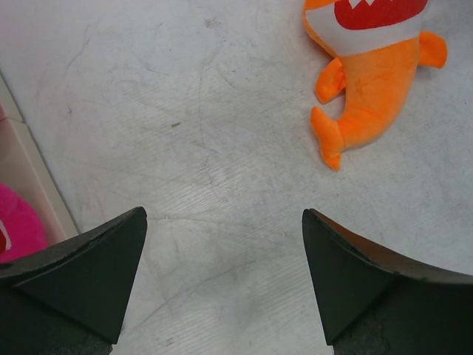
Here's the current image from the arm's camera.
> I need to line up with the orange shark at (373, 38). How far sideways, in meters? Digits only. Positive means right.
0.130
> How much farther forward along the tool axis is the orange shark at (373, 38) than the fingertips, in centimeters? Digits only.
19.0
